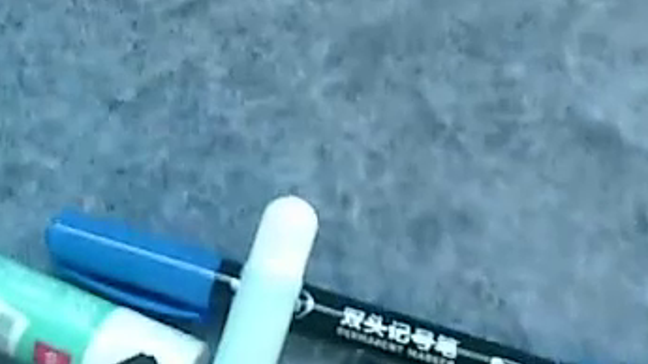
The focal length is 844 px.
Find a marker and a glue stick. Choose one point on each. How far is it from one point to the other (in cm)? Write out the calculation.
Marker: at (350, 323), depth ~ 17.3 cm
Glue stick: at (2, 312), depth ~ 18.1 cm
Difference in the image plane ~ 7.3 cm
Depth difference = 18.1 - 17.3 = 0.8 cm
Straight-line distance = sqrt(difference in the image plane**2 + depth difference**2) = sqrt(7.3**2 + 0.8**2) = 7.3 cm
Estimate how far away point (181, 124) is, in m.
0.190
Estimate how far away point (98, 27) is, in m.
0.195
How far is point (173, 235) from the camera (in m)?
0.191
